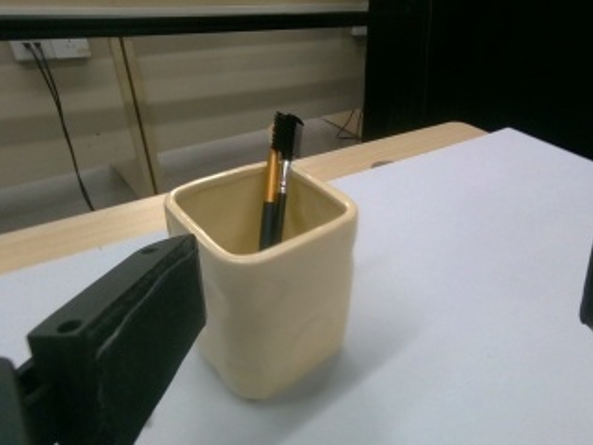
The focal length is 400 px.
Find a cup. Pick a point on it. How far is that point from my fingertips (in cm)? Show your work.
Where the fingertips would meet: pixel (387, 248), depth ~ 11.4 cm
Cup: pixel (277, 288), depth ~ 18.8 cm
Ahead = object depth - fingertip depth = 18.8 - 11.4 = 7.4 cm
Right of the fingertips ~ -4.5 cm
Down from the fingertips ~ 2.3 cm
Total distance = sqrt(ahead**2 + right**2 + down**2) = sqrt(7.4**2 + (-4.5)**2 + 2.3**2) = 9.0 cm
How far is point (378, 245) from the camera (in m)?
0.373
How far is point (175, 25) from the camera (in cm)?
91.2
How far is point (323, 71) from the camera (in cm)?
172.4
